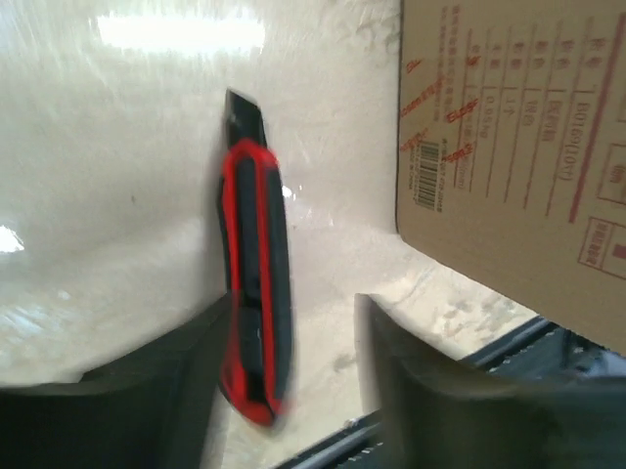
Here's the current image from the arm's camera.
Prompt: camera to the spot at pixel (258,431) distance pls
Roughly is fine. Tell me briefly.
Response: Depth: 264 millimeters.

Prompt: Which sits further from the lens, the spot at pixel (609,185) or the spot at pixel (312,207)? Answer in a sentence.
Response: The spot at pixel (312,207) is farther.

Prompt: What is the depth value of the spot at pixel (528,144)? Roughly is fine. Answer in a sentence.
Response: It's roughly 169 millimeters from the lens.

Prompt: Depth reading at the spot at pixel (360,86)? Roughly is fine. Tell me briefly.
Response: 215 millimeters.

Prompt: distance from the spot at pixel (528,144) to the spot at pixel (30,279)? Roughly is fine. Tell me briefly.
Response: Estimated: 225 millimeters.

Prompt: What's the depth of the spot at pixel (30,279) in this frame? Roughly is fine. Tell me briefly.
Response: Looks like 161 millimeters.

